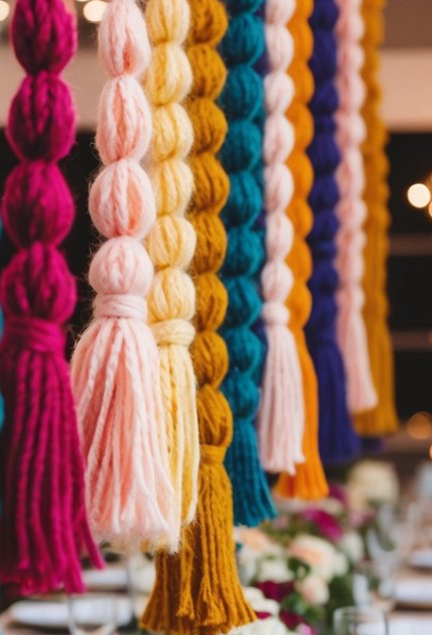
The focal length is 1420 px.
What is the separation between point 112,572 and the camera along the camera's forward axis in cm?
334

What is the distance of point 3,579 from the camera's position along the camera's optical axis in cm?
104

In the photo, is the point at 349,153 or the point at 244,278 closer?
the point at 244,278

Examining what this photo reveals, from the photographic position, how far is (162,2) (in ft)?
4.43

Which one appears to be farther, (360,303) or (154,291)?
(360,303)

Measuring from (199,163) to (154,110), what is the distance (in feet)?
0.33

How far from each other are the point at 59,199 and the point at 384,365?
1.60m

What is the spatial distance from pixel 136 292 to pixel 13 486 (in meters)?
0.24

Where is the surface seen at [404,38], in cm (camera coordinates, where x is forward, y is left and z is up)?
(747, -97, 143)

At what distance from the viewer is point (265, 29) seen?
1707mm

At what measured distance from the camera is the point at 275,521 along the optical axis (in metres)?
2.96

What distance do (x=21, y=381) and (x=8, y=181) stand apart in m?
0.17

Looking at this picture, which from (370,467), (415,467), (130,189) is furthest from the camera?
(415,467)

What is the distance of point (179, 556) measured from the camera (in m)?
1.33

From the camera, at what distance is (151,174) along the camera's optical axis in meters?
1.36

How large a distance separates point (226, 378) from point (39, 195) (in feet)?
1.63

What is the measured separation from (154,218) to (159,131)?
107 mm

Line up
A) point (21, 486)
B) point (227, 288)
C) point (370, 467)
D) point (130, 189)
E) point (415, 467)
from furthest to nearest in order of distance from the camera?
point (415, 467), point (370, 467), point (227, 288), point (130, 189), point (21, 486)

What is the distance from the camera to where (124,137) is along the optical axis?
1.23 meters

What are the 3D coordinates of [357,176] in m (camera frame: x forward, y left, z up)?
(2.35, -0.23, 0.23)

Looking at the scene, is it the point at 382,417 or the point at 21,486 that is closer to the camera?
the point at 21,486

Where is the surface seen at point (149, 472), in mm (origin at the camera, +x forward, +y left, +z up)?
(1177, 56, -129)

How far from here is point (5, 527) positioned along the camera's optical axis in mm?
1032
